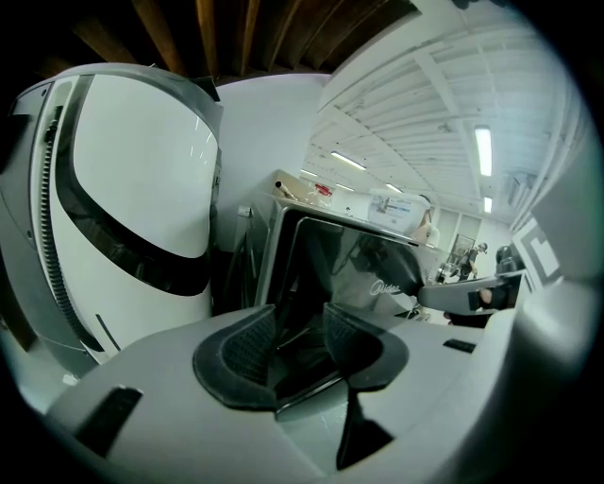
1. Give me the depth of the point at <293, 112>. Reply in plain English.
The point at <293, 112> sits 121.5 cm from the camera.
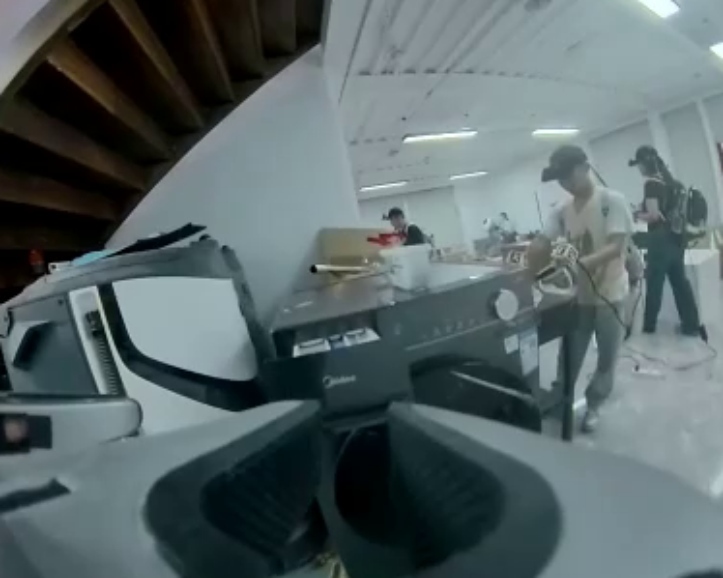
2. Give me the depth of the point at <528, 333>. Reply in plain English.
The point at <528, 333> sits 62.3 cm from the camera.
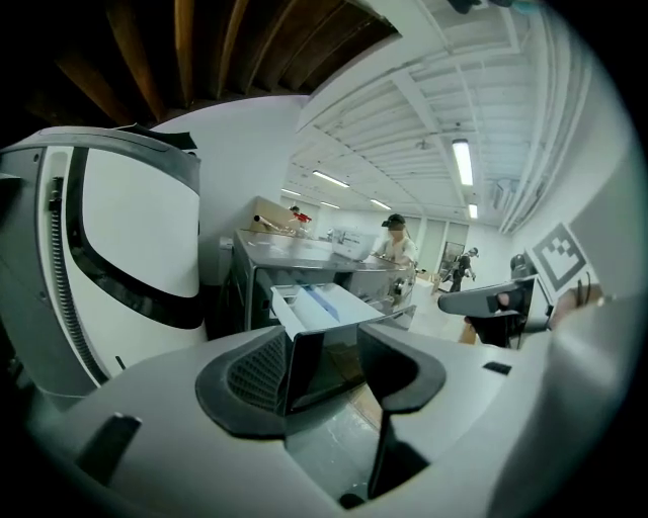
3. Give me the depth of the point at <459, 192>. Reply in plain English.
The point at <459, 192> sits 252.6 cm from the camera.
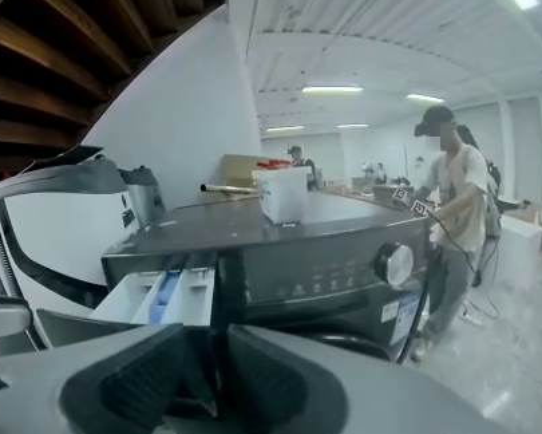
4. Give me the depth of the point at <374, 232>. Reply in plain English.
The point at <374, 232> sits 31.1 cm from the camera.
